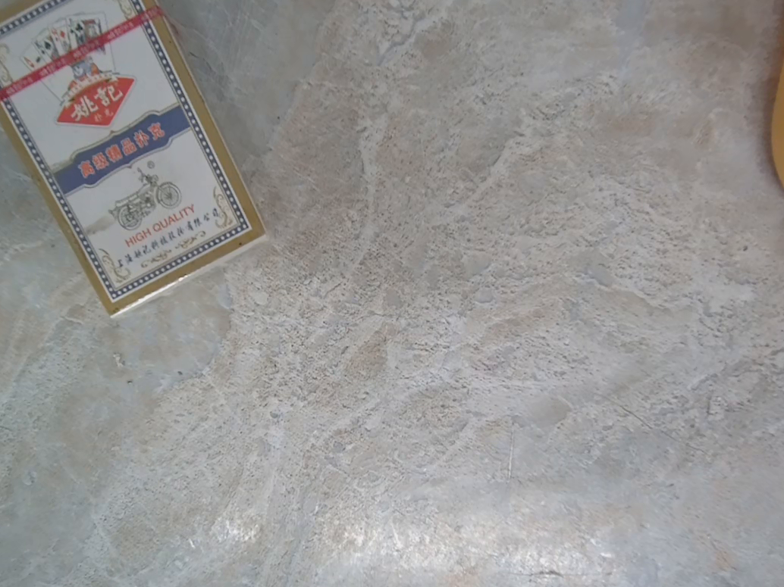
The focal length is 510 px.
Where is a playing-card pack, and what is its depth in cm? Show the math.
Location: (109, 129)
Edges: (40, 175), (194, 91)
Span in the image = √((194 - 40)² + (175 - 91)²) = 175 px
Physical span ≈ 5.3 cm
Distance = focal length × physical span / span in the image = 510 × 5.3 / 175 = 15.4 cm
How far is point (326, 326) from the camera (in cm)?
18.8
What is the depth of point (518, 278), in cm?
19.0
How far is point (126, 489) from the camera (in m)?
0.19
